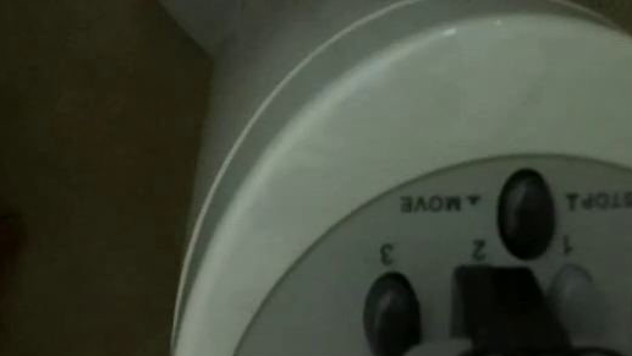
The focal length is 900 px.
pixel (x=536, y=63) camera distance	168 mm
real distance the greyish button @ (x=575, y=299) to pixel (x=536, y=63)	45 mm
pixel (x=142, y=61) vs the dark button @ (x=393, y=317) nearer camera	The dark button @ (x=393, y=317)
greater camera distance (pixel (x=198, y=36), the greyish button @ (x=575, y=299))	Pixel (x=198, y=36)
pixel (x=384, y=233) depth	169 mm
estimated depth of pixel (x=523, y=193)	168 mm
3D dist the dark button @ (x=393, y=317) to pixel (x=593, y=126)	53 mm
